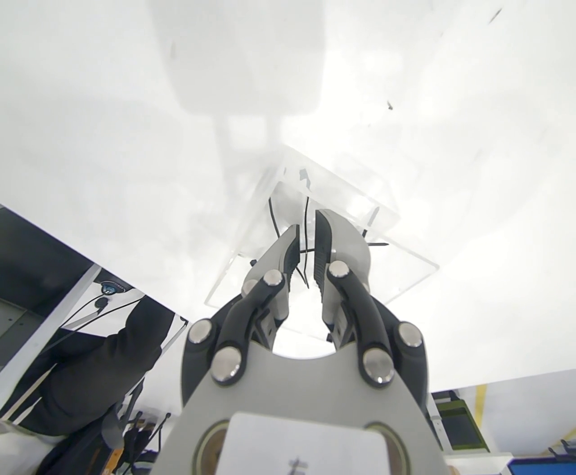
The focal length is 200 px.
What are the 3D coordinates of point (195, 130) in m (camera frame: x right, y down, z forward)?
(-0.058, -0.048, 0.105)

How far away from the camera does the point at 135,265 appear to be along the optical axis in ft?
0.520

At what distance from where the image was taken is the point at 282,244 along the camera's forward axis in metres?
0.107

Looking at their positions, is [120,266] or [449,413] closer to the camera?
[120,266]

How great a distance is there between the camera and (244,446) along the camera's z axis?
0.140 ft

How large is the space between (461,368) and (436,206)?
0.925 feet

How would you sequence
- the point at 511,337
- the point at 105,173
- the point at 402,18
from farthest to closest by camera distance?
the point at 511,337, the point at 105,173, the point at 402,18

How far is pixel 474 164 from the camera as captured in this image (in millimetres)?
115

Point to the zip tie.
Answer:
(306,231)

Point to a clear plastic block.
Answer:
(341,198)

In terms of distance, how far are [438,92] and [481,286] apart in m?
0.170

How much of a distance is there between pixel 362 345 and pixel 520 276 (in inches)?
7.70

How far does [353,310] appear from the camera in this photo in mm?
72

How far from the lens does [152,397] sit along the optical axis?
231.2 centimetres

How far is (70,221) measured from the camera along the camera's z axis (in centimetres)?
13.5

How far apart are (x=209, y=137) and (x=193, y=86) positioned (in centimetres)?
2.2

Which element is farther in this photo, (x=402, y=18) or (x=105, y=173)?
(x=105, y=173)

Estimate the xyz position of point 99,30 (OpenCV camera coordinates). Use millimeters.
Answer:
(-86, -80, 83)

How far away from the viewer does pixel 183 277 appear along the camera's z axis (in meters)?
0.167
